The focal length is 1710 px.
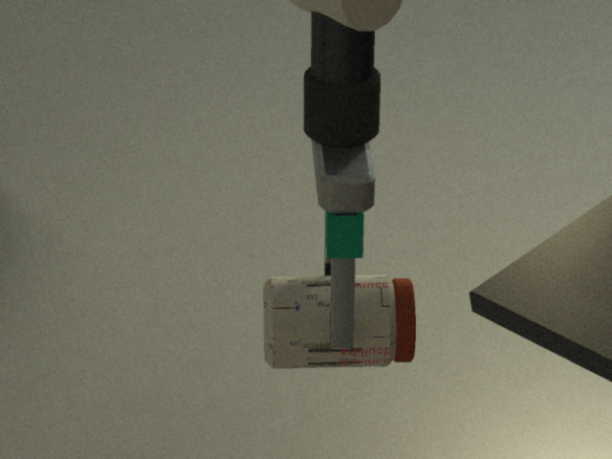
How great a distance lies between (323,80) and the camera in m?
1.206

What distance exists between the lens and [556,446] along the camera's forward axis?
269.8cm

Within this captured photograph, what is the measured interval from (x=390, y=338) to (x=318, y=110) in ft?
0.632

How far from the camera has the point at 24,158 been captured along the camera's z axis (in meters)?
3.823

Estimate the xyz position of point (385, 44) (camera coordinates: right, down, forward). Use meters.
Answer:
(0.184, -0.427, 3.953)

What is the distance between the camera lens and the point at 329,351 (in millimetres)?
1296

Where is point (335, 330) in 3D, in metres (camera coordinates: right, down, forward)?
(0.022, 0.075, 1.271)

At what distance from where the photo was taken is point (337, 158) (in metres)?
1.209

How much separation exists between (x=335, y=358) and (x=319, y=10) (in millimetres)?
277

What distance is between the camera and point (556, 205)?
3265mm

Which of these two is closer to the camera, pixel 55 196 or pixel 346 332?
pixel 346 332

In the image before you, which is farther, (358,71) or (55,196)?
(55,196)

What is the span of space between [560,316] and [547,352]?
3.653ft

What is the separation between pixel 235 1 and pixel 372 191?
10.384ft

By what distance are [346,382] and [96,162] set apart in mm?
1054

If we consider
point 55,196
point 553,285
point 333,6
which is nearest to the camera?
point 333,6

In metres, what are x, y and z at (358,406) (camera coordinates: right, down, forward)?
(0.087, 0.297, 2.872)

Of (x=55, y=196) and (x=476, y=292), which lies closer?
(x=476, y=292)

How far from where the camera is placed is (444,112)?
364.1 cm

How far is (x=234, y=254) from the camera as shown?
3.332 metres

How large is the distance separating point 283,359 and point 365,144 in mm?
183

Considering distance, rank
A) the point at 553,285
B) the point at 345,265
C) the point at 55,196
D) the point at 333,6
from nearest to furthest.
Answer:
the point at 333,6 < the point at 345,265 < the point at 553,285 < the point at 55,196

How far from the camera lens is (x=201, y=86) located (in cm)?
395.1
